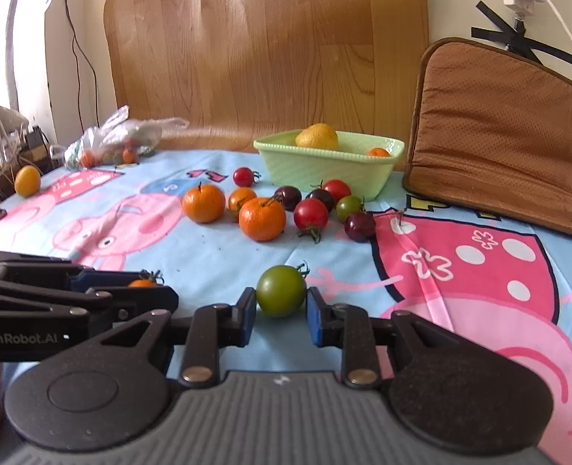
The distance from the camera to the surface at (155,360) is 6 centimetres.
From where the picture was taken, the surface at (361,296) is about 17 centimetres away.
Looking through the camera, the surface at (378,75) is about 38 centimetres away.
Seen from the camera, of the surface at (112,40) and the surface at (468,129) the further one is the surface at (112,40).
The range from the camera to the surface at (431,34) is 31 centimetres.
